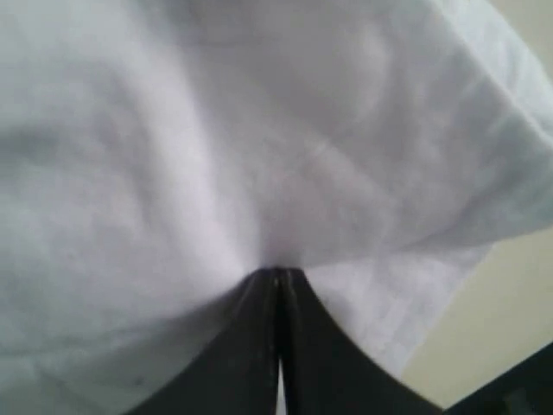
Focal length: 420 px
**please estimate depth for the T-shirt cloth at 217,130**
0.101m.

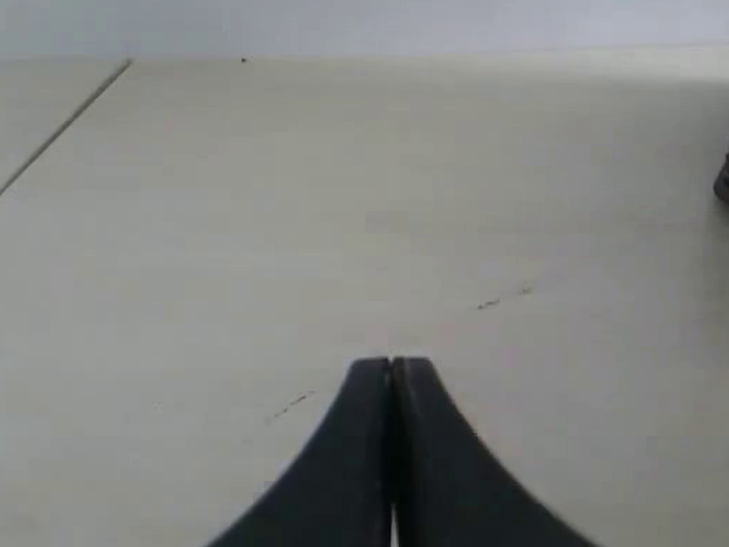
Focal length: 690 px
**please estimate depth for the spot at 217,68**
0.650m.

